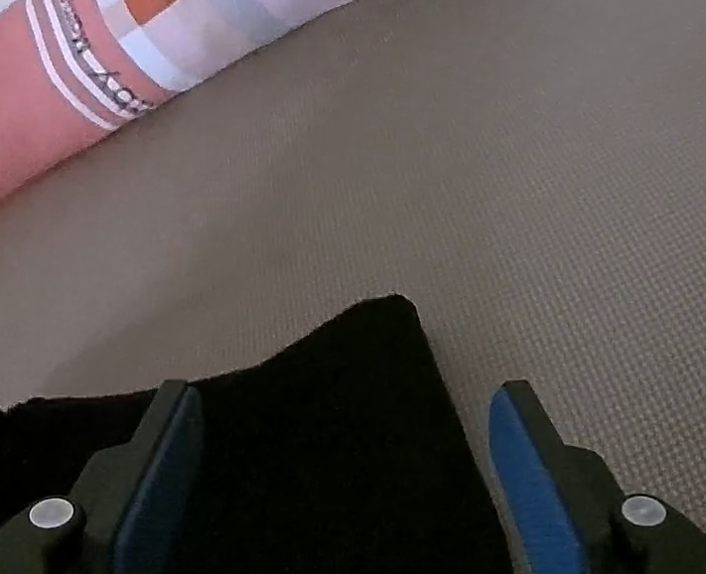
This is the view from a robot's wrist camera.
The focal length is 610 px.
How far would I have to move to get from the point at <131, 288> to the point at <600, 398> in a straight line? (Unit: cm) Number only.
29.1
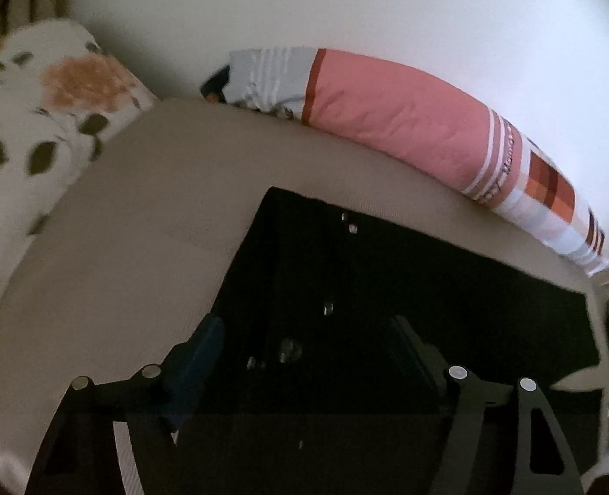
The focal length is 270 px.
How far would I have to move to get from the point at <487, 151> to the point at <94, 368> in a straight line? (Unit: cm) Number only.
55.7
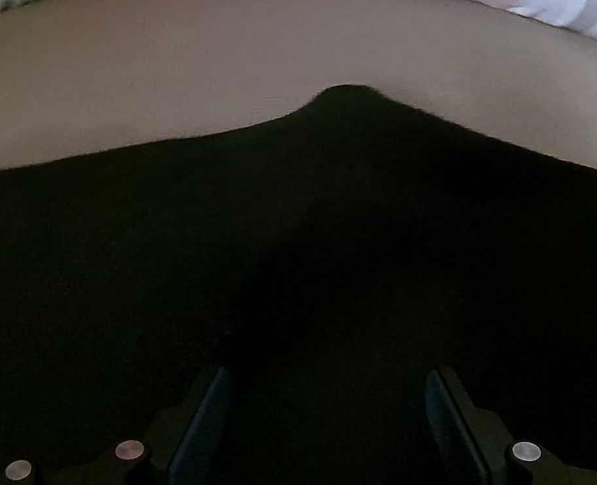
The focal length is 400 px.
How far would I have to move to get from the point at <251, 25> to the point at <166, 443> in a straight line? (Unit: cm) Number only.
32.3
